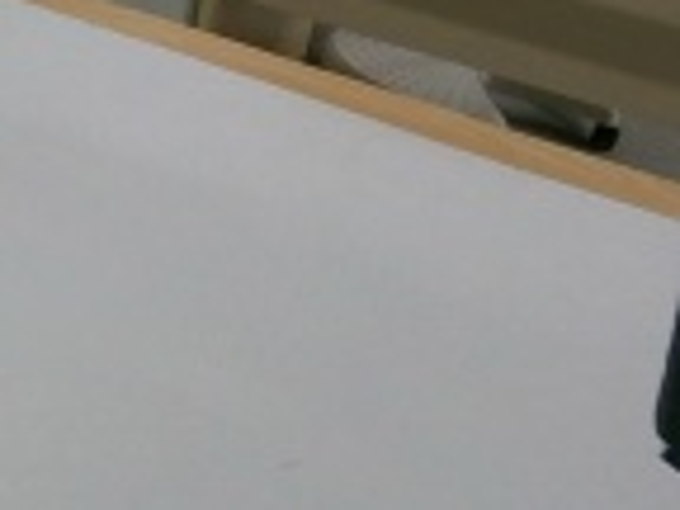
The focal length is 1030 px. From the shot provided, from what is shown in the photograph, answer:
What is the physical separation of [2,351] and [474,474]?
0.120 meters

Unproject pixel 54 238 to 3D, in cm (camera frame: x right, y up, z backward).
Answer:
(-8.7, 0.5, -30.8)

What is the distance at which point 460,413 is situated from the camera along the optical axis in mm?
289

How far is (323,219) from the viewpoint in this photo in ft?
1.188

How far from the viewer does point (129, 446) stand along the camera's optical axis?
0.241 metres

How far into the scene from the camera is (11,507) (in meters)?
0.214

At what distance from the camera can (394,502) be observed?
0.826ft

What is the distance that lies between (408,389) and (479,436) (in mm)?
21

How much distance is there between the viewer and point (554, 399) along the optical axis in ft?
1.005

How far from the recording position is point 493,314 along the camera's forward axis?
0.335 m

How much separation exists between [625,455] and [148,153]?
18.3 cm

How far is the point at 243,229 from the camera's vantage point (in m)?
0.341

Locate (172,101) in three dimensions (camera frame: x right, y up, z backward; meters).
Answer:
(-0.069, 0.063, -0.418)

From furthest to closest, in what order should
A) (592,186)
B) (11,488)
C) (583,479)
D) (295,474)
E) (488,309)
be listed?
(592,186), (488,309), (583,479), (295,474), (11,488)

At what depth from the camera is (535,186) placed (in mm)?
427

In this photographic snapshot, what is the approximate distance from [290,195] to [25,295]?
0.118 m

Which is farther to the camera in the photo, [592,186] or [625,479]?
[592,186]

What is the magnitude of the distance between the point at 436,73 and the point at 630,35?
0.590 m

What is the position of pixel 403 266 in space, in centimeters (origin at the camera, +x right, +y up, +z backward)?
(1.9, -0.3, -34.8)

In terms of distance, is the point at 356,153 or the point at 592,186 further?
the point at 592,186

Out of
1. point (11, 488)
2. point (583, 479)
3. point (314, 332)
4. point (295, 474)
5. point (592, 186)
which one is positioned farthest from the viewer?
point (592, 186)

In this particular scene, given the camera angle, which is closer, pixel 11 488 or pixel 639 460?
pixel 11 488

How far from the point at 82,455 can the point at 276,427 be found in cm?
5.1
